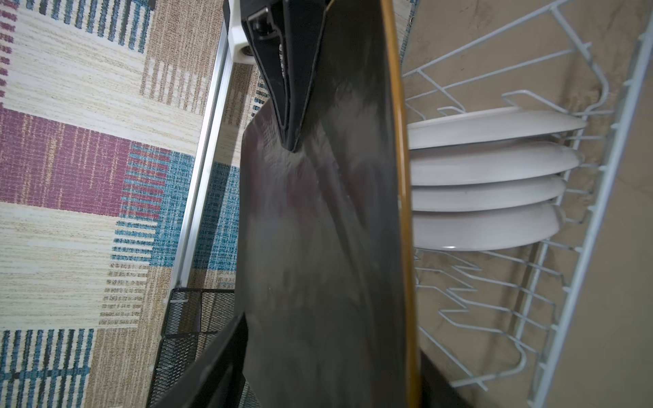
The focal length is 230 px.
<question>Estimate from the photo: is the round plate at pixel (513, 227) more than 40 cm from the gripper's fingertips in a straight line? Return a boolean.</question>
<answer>false</answer>
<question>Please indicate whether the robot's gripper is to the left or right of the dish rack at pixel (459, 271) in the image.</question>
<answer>left</answer>
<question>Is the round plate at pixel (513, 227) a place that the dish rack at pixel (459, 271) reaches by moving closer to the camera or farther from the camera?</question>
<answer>closer</answer>
